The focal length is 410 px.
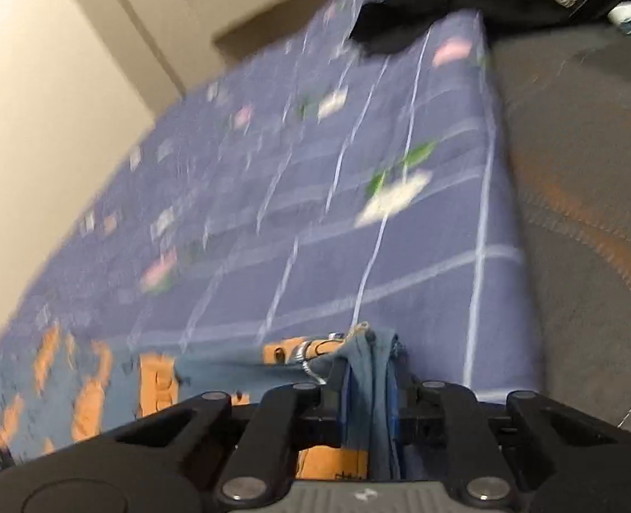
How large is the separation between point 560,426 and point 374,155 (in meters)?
0.275

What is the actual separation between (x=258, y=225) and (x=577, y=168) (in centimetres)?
25.0

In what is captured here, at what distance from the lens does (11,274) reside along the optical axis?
1.296 m

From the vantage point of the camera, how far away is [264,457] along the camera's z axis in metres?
0.065

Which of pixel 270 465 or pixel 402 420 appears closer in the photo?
pixel 270 465

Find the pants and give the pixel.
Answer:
(362,383)

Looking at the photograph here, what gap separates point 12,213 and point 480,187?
67.70 inches

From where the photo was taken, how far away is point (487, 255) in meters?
0.173

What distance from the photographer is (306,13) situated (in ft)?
5.171

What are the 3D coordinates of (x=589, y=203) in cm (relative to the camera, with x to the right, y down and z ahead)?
(17.4, -3.5, 22.4)

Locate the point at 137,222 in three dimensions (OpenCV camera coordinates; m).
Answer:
(-0.258, -0.050, 0.563)

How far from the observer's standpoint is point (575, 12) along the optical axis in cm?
40.7

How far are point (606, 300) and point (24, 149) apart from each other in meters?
1.887

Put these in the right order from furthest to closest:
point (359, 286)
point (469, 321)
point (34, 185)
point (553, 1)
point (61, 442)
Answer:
point (34, 185) → point (553, 1) → point (61, 442) → point (359, 286) → point (469, 321)

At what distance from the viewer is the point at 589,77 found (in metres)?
0.323

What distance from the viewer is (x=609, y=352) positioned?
157 mm

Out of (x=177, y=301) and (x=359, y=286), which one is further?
(x=177, y=301)

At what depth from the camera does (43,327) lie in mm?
504
